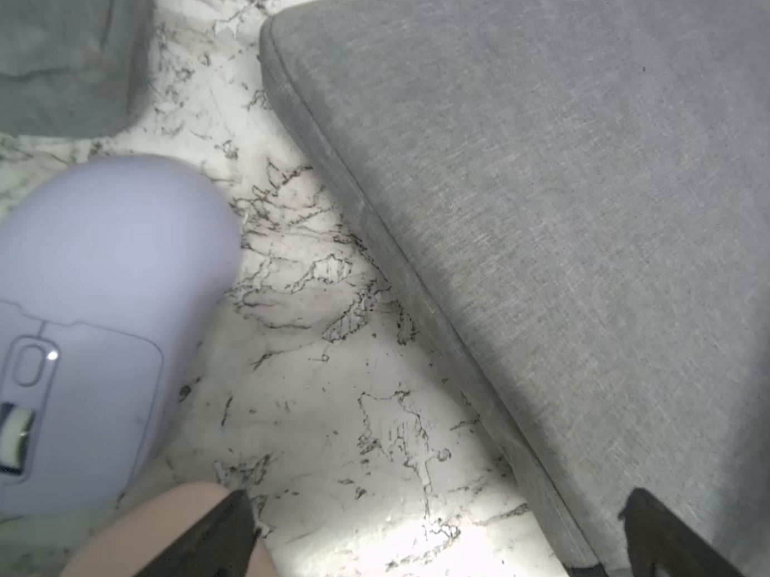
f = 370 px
gripper has to go left to reach the fabric at pixel [610, 159]? Reply YES or NO. NO
How far must you still advance to be level with the fabric at pixel [610, 159]? 0.105 m
Would the jaws have to travel up or down in the wrist-cam image to be aimed directly at the fabric at pixel [610, 159]? up
